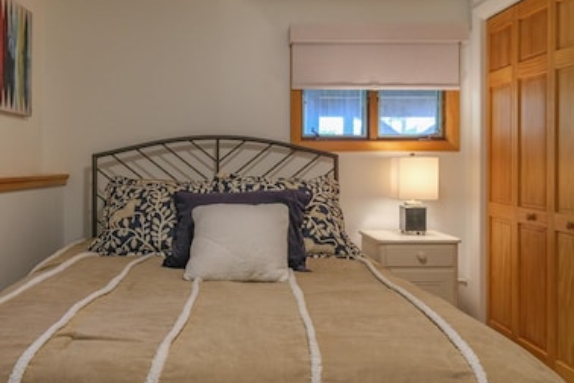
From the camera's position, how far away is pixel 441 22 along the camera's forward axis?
13.7ft

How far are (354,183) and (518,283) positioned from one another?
42.3 inches

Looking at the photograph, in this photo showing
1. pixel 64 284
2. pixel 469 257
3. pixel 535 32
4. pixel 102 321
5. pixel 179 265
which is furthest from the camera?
pixel 469 257

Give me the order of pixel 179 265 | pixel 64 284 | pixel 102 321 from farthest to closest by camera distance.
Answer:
pixel 179 265 → pixel 64 284 → pixel 102 321

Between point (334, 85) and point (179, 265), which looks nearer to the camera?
point (179, 265)

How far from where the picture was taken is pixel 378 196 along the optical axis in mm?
4170

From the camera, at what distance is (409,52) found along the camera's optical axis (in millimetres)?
4105

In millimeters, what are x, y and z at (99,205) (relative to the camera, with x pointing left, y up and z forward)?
(1117, -84, 3975)

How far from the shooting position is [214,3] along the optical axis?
4.03 m

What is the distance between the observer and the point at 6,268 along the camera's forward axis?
3.04 meters

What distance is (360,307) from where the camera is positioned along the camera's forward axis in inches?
79.8

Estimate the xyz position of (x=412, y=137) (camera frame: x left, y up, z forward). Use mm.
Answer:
(-746, 319, 4236)

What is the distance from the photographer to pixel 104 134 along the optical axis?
398 cm

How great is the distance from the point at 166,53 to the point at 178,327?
2576mm

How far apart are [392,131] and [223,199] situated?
1.55 m

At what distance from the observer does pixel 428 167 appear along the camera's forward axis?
391cm

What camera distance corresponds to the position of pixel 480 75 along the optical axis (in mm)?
4057

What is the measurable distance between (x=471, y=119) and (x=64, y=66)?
2.41 m

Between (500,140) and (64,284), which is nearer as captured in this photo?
(64,284)

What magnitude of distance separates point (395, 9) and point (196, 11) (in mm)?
1158

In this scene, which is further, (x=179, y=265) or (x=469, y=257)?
(x=469, y=257)

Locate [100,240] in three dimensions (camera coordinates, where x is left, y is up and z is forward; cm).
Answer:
(89, -23, 318)

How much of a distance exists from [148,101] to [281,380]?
285cm
